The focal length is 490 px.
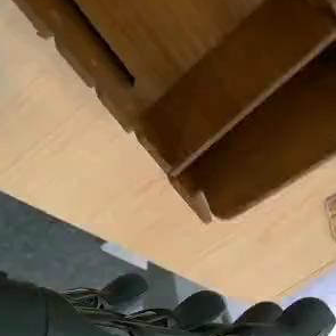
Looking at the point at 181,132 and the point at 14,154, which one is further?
the point at 14,154

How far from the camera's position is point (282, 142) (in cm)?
23.5

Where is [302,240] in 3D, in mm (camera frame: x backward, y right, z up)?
(-536, 150, -81)

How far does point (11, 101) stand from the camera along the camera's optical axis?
0.327m

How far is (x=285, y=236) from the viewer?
20.58 inches

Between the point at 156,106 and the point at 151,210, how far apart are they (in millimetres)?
190

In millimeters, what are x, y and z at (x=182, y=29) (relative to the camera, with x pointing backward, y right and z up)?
(-248, 8, 68)

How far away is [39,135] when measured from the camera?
0.352 metres

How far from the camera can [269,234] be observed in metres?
0.510

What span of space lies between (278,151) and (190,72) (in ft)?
0.204

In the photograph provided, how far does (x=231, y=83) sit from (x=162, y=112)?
0.043 m

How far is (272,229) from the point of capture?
19.96 inches

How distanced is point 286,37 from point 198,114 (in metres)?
0.053

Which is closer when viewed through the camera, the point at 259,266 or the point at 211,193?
the point at 211,193

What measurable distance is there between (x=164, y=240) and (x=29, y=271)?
1324 millimetres

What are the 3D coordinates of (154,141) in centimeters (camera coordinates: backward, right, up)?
(-23.2, -0.6, 1.2)

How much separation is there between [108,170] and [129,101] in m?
0.155

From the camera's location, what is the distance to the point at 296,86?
24.9cm

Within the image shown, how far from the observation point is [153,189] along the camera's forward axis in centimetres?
42.0

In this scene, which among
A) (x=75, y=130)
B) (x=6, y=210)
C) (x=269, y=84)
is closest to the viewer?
(x=269, y=84)

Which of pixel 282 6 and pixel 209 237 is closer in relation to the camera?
pixel 282 6

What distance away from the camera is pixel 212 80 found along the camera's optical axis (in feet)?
0.787

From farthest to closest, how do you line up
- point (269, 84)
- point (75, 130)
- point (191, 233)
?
point (191, 233), point (75, 130), point (269, 84)
